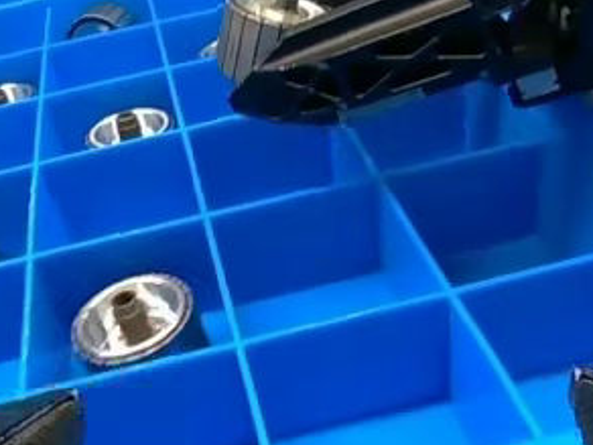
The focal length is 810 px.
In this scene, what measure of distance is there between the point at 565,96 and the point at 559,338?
0.216 ft

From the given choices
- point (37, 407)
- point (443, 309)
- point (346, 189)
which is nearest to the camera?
point (37, 407)

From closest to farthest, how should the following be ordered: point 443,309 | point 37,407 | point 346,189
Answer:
point 37,407
point 443,309
point 346,189

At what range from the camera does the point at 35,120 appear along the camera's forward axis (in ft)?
0.93

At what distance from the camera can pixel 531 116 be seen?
23.6 centimetres

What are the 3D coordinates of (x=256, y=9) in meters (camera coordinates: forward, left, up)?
(0.225, 0.011, 0.058)

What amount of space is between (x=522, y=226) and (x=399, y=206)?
5.3 cm

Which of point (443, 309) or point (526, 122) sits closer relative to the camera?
point (443, 309)

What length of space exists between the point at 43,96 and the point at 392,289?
0.472 feet

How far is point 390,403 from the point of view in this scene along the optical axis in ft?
0.62

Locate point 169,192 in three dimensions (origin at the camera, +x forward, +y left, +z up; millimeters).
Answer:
(257, 41, 9)

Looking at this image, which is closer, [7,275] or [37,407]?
[37,407]

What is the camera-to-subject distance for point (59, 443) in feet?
0.30

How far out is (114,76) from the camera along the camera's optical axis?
32.6cm

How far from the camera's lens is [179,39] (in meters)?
0.33

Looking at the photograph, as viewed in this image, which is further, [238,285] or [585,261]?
[238,285]

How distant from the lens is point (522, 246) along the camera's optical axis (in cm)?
24.2

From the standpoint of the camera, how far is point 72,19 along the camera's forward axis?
14.56 inches

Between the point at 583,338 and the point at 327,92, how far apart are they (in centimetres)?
8.8

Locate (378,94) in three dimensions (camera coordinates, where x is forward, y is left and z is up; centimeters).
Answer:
(20.4, -2.0, 3.1)

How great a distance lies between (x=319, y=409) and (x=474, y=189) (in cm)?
8.2

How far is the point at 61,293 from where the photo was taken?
20.7cm

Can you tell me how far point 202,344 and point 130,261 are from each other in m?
0.03
